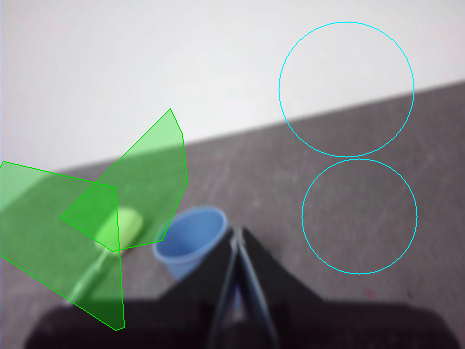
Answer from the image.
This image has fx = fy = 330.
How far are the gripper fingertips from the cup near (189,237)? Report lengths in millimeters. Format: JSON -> {"value_mm": 264}
